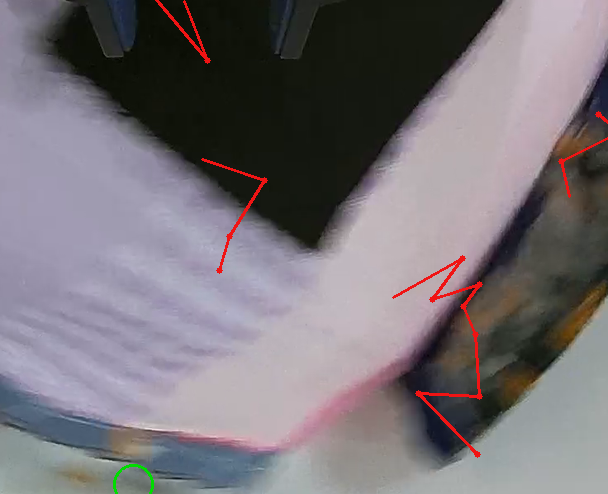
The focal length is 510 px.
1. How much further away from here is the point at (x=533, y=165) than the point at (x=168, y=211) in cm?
25.0
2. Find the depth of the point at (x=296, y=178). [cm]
28.4
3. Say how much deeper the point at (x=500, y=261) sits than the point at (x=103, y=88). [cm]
33.1
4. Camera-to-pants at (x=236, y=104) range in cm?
22.9
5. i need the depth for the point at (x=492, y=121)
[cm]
39.3
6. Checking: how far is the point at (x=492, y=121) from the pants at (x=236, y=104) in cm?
25.3
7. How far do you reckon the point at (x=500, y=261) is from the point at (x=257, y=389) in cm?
28.5
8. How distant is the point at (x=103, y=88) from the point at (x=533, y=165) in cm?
44.8
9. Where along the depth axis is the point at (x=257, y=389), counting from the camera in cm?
40.4
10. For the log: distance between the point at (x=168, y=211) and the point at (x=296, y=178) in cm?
7.7
